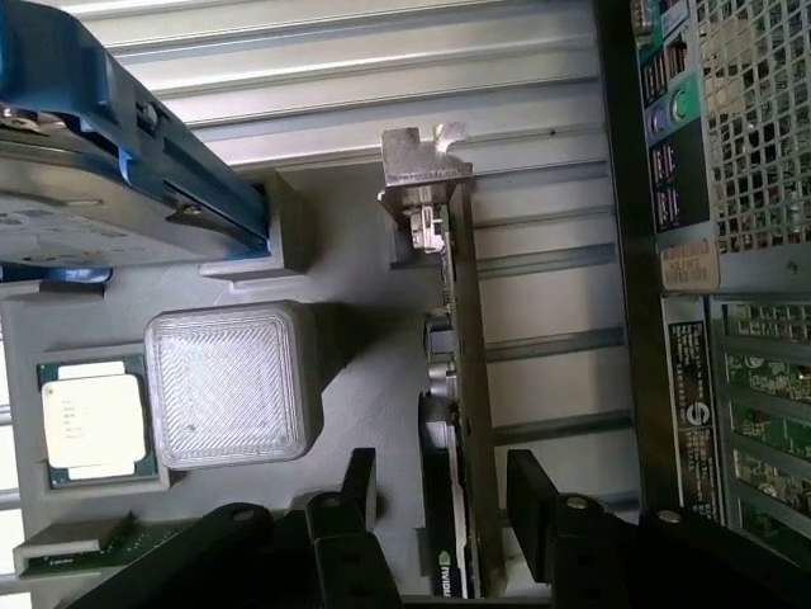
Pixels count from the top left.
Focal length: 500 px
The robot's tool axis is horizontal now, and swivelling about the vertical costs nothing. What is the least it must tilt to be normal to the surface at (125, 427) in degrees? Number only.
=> 89
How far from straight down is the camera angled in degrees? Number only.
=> 0
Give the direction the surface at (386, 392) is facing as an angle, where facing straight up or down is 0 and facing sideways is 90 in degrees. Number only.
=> 2
